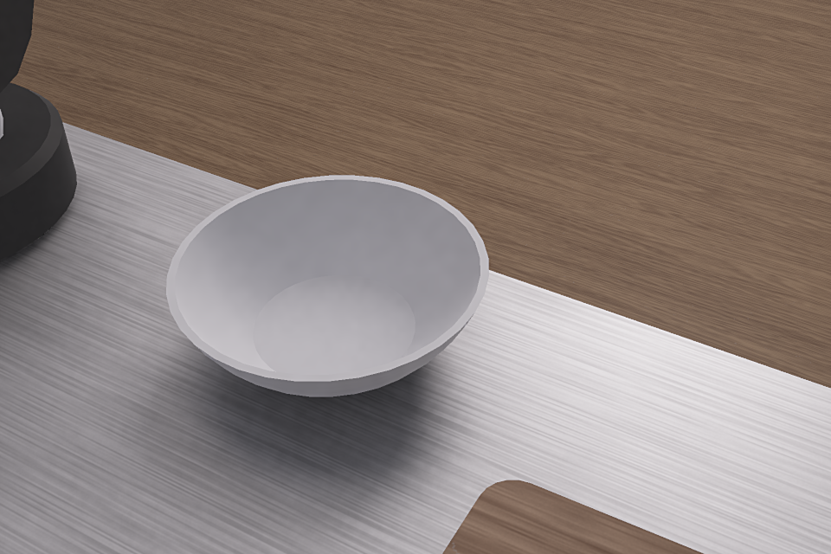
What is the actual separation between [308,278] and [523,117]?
1.451 m

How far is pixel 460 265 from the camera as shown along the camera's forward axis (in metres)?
0.398

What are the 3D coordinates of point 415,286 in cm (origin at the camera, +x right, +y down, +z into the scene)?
(0.0, 0.4, 41.3)

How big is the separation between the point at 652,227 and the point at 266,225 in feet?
4.063

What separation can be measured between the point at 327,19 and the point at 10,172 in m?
1.757

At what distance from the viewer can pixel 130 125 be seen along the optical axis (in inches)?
72.58

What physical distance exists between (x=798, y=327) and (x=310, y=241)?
1.133 meters

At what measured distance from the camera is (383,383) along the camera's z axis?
35.6 centimetres

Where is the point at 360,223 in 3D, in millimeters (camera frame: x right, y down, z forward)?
(-22, -21, 427)

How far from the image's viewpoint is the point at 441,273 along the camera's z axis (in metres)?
0.407

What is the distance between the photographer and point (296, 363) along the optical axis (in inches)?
15.26

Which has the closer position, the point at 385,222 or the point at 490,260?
the point at 385,222

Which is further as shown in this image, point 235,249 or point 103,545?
point 235,249

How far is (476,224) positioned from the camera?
5.268ft

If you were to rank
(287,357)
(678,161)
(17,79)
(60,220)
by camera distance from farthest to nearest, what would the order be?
(17,79)
(678,161)
(60,220)
(287,357)

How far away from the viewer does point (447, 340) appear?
0.353m

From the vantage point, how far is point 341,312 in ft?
1.339
